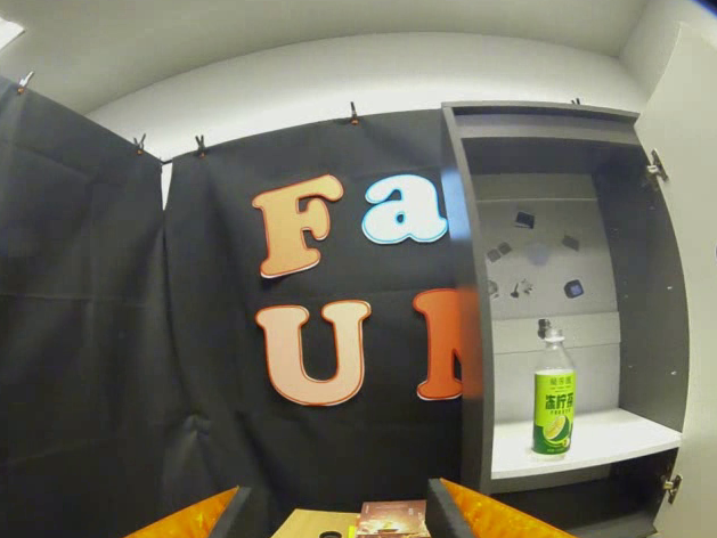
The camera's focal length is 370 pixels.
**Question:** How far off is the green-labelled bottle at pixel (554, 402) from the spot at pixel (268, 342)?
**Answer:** 31.2 inches

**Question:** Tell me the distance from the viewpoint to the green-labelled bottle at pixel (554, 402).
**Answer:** 17.4 inches

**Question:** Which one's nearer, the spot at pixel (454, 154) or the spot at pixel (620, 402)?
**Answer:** The spot at pixel (454, 154)

